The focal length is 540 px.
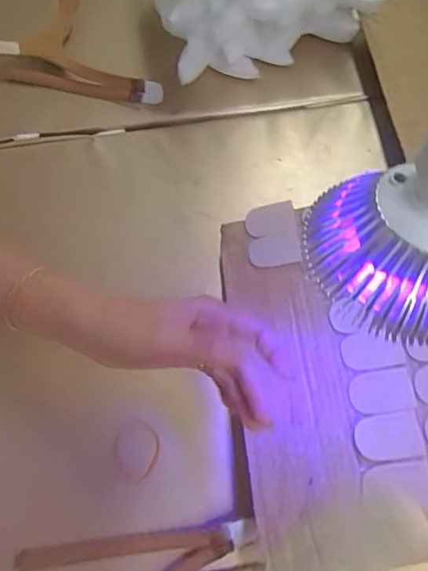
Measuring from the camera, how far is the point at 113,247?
51.8cm

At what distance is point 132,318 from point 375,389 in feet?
0.660

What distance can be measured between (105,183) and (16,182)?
3.54 inches

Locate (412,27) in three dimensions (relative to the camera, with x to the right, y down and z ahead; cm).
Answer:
(22.0, -28.6, 57.9)

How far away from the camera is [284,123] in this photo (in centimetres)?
56.8

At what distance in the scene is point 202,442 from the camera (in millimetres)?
449

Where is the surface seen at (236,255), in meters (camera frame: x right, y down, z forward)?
(0.021, -0.029, 0.506)

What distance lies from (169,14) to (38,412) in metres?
0.406

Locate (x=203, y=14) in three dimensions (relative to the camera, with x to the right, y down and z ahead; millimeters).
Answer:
(-11, -264, 515)

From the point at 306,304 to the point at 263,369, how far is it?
6.9 centimetres

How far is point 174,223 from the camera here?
1.735 ft

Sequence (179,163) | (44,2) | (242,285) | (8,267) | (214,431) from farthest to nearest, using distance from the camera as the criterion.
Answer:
(44,2) → (179,163) → (242,285) → (214,431) → (8,267)

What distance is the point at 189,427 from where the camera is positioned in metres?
0.453

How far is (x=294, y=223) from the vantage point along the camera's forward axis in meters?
0.501

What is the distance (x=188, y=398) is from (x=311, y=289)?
5.55 inches

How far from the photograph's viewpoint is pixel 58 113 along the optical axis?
0.593 metres

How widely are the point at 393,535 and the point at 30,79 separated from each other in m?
0.554

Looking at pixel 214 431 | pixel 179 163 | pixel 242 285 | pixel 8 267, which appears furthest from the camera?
pixel 179 163

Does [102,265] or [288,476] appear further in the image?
[102,265]

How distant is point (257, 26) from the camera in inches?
21.11

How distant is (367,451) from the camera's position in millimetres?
403

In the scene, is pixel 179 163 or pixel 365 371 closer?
pixel 365 371

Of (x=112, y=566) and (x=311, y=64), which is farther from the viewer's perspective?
(x=311, y=64)
